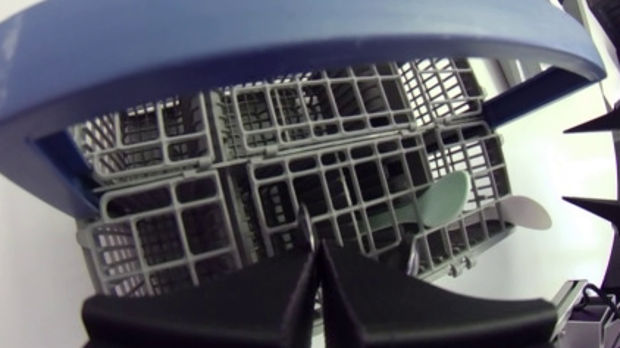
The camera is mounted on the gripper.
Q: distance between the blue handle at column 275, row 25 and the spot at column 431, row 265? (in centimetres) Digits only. 14.8
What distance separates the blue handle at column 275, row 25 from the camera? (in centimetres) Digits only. 3.3
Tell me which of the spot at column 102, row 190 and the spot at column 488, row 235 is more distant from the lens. spot at column 488, row 235
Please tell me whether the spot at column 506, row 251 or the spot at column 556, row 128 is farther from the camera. spot at column 556, row 128
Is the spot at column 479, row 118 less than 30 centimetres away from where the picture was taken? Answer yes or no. Yes.
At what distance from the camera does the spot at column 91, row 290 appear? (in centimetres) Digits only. 18.9
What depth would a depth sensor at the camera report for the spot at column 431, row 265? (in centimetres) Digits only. 15.2
